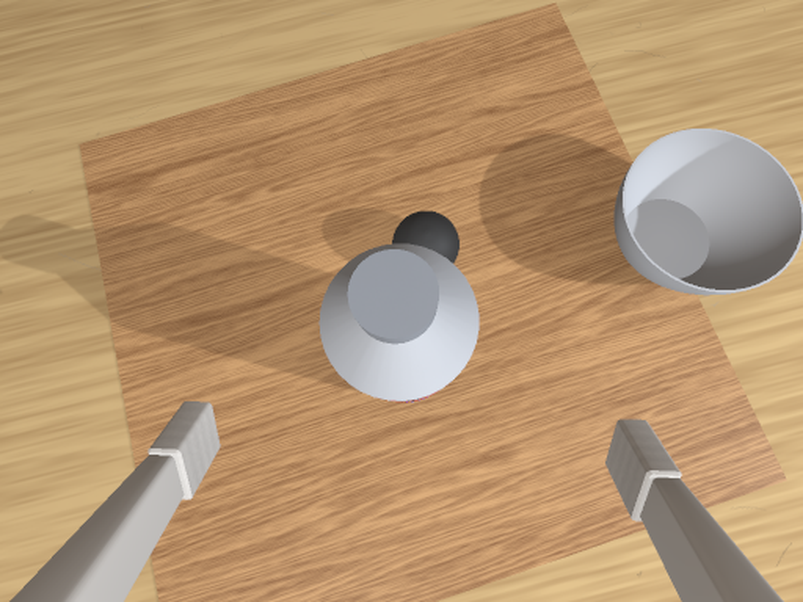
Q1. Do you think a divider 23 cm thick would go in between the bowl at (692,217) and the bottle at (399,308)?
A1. no

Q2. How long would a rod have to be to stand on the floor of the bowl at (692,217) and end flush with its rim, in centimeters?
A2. approximately 5 cm

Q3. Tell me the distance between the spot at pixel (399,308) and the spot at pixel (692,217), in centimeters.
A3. approximately 26 cm

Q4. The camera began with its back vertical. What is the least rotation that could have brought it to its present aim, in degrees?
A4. approximately 77°

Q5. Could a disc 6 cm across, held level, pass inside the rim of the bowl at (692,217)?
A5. yes

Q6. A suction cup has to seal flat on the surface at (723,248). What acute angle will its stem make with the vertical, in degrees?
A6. approximately 57°

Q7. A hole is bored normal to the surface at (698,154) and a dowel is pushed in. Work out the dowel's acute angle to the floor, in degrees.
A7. approximately 18°

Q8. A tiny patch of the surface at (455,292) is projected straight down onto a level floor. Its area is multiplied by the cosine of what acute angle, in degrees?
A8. approximately 55°

